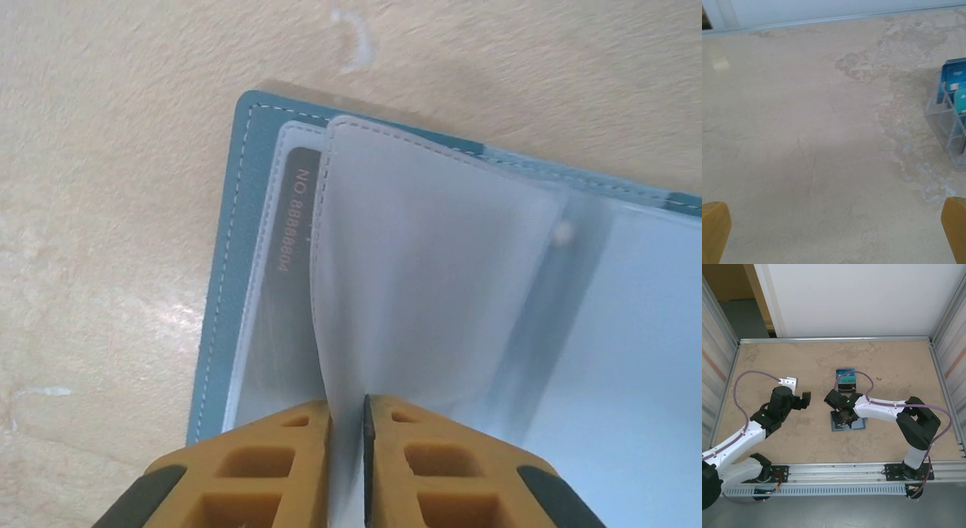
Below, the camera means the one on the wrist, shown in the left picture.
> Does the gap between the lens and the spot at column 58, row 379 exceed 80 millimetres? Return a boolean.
True
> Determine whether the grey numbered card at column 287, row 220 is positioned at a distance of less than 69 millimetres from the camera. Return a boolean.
False
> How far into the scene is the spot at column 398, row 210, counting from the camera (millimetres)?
Approx. 101 millimetres
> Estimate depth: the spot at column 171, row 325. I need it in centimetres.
Approx. 12.2 centimetres
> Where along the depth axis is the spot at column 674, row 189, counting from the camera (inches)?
Approx. 4.0 inches
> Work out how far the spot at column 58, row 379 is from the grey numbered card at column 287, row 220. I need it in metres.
Approx. 0.089 metres
